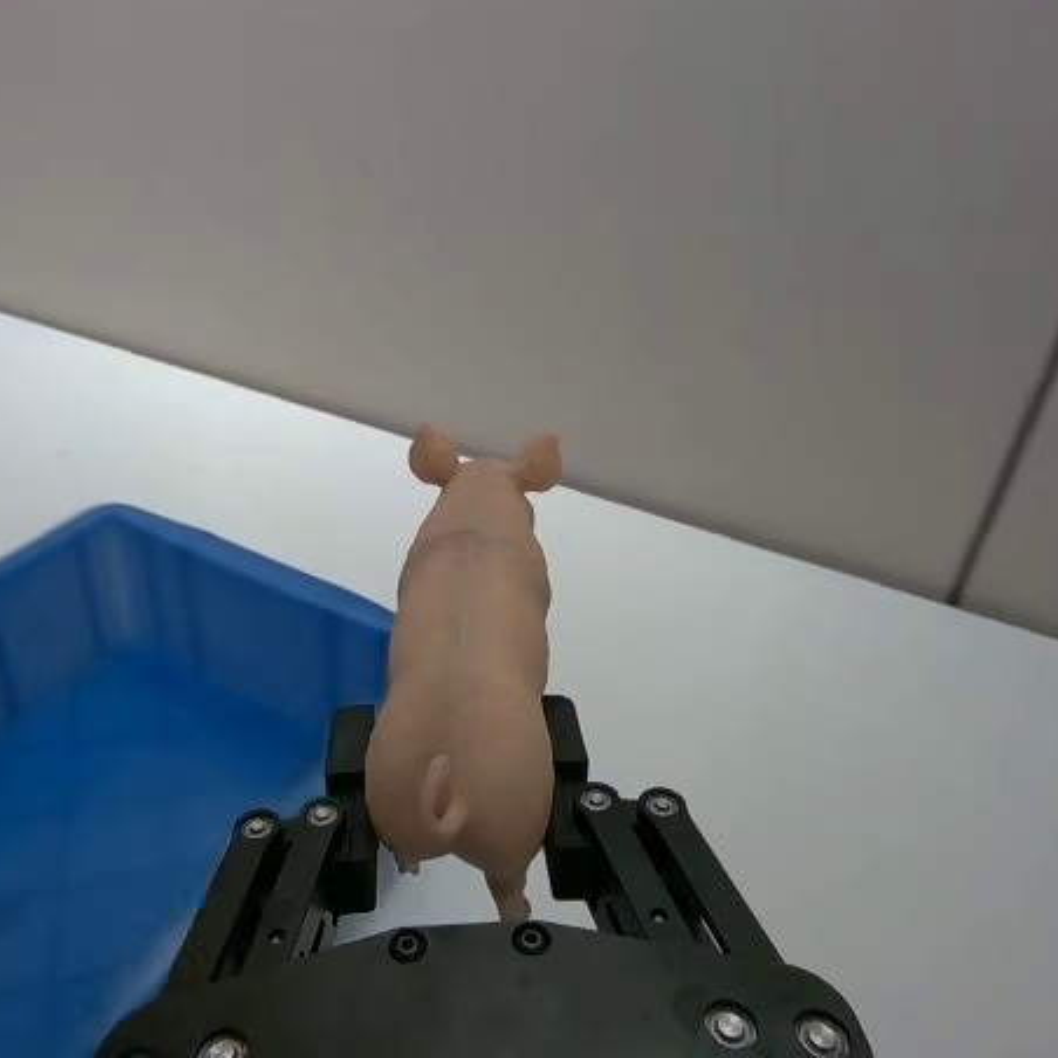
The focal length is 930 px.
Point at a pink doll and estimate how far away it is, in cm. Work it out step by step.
Position in the image: (476, 637)
Edge pixels: (389, 668), (546, 681)
Size in pixels = sqrt((546 - 389)^2 + (681 - 668)^2) = 158 px
Real size: about 2.6 cm
Depth = focal length * real size / size in pixels = 930 * 2.6 / 158 = 15.3 cm
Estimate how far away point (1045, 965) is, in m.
0.310
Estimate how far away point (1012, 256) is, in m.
0.407
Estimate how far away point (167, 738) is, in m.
0.378
